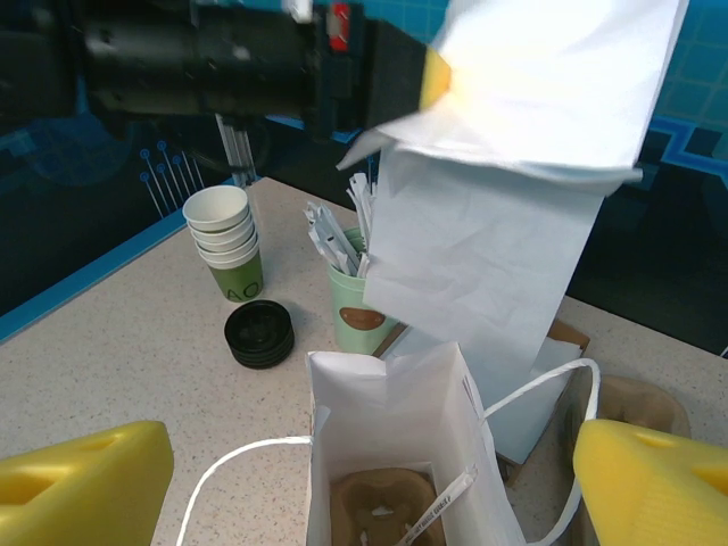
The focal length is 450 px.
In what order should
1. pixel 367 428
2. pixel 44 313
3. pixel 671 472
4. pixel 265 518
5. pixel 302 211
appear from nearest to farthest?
pixel 671 472, pixel 367 428, pixel 265 518, pixel 44 313, pixel 302 211

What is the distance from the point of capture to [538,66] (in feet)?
0.841

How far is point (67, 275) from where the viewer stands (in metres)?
0.788

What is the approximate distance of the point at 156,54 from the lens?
21.3 cm

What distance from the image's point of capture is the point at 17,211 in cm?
68.6

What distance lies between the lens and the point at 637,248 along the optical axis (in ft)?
1.949

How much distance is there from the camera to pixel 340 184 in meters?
0.862

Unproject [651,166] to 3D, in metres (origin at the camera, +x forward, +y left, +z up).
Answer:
(0.529, -0.343, 0.133)

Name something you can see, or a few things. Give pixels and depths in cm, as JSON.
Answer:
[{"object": "brown pulp tray", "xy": [380, 501], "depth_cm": 47.3}, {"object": "bag", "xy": [388, 410], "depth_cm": 35.6}]

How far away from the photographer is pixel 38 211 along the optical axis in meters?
0.709

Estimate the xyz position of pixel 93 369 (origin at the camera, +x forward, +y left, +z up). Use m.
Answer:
(0.628, 0.387, -0.130)

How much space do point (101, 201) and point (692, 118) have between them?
884 millimetres

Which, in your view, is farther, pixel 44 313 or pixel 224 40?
pixel 44 313

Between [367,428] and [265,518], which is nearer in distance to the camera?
[367,428]

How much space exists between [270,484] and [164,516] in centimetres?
11.7

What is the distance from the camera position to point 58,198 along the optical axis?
72.8 centimetres

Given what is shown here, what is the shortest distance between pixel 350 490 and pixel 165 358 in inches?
13.49

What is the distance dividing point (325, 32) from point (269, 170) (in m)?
0.790
